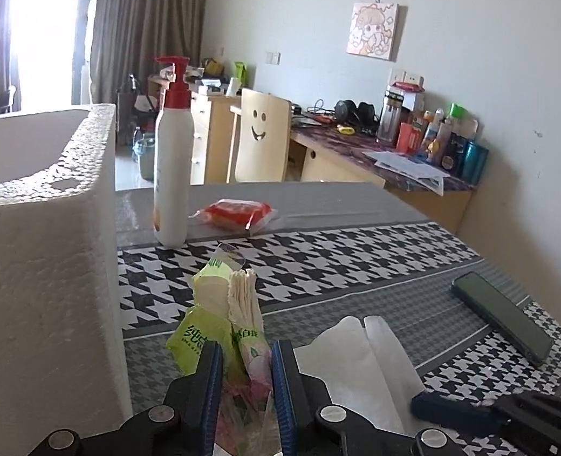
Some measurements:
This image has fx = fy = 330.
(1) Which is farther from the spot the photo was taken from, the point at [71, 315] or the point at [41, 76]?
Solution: the point at [41, 76]
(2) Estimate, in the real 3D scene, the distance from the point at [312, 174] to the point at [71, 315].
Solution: 99.5 cm
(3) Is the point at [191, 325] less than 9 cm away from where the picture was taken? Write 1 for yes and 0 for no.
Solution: 0
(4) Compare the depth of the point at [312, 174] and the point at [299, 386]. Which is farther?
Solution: the point at [312, 174]
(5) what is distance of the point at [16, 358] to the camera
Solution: 8.6 cm
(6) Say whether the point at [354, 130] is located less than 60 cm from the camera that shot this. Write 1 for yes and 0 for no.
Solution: 0
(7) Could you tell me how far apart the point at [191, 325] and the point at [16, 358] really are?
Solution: 7.5 cm
